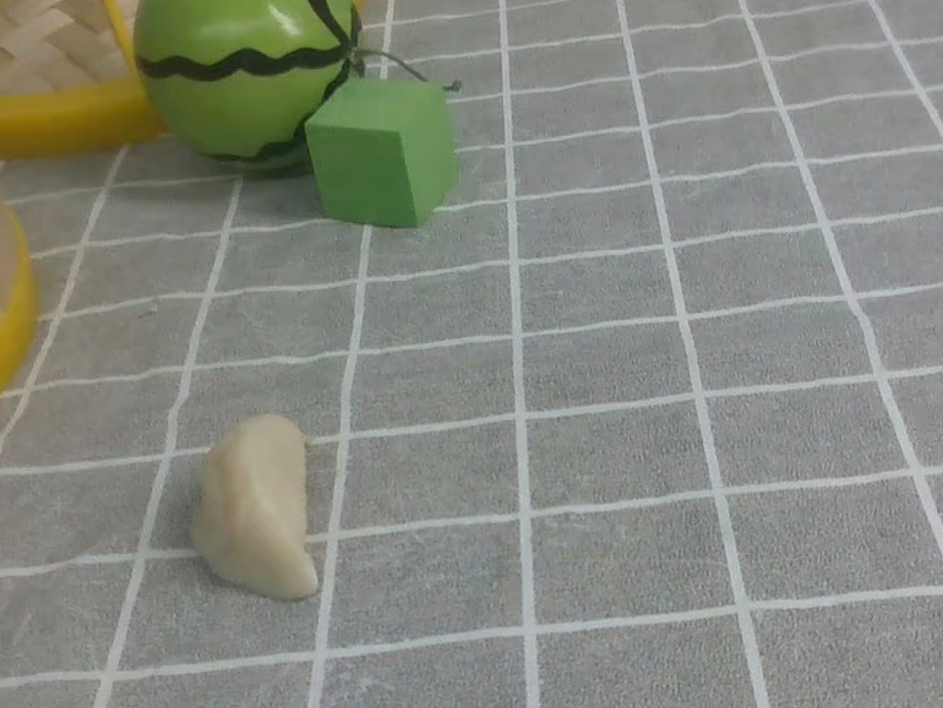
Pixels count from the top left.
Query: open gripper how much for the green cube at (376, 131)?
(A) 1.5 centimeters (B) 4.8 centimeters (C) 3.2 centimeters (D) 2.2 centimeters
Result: B
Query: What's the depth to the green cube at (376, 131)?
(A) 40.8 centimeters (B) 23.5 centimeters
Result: A
